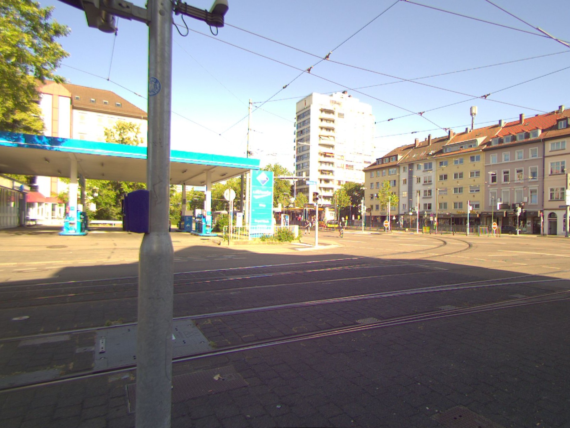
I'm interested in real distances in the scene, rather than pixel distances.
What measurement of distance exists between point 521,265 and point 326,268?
607 centimetres

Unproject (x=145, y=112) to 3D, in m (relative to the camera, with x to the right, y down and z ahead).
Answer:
(-0.63, -0.44, 1.64)

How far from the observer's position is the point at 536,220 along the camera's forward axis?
5333 cm

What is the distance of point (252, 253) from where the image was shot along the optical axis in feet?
46.1

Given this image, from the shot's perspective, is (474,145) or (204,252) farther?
(474,145)

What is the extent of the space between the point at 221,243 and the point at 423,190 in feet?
217

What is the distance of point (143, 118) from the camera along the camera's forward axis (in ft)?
5.32

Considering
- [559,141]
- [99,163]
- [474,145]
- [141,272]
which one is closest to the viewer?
[141,272]

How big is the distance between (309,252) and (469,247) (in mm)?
8251

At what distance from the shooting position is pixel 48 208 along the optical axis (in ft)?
156

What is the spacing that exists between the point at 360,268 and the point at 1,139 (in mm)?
19078

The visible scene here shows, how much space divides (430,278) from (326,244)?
1087 cm

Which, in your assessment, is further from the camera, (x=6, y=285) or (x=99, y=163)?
(x=99, y=163)

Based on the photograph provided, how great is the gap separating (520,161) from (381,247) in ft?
173

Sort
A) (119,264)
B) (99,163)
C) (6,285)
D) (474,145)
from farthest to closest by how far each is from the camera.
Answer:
(474,145) > (99,163) > (119,264) > (6,285)

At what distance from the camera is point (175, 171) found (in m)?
29.3

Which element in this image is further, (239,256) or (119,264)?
(239,256)

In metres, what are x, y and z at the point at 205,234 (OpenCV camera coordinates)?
(-5.29, 1.36, 24.04)

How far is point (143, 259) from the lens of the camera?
1209 cm

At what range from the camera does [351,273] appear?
8398 millimetres

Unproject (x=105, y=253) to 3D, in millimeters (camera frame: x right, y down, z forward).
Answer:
(-6790, 1452, 13840)

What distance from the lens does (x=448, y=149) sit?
6755 centimetres

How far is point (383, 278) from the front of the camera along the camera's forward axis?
25.3 ft
